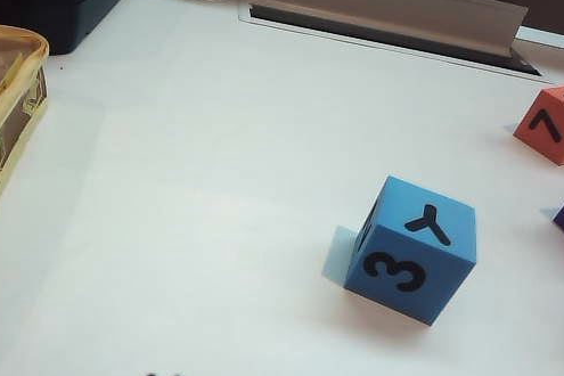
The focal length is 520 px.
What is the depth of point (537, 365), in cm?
27.7
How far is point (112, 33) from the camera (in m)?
0.50
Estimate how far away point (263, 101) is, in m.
0.45
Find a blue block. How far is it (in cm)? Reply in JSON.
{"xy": [414, 253], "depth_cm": 26.3}
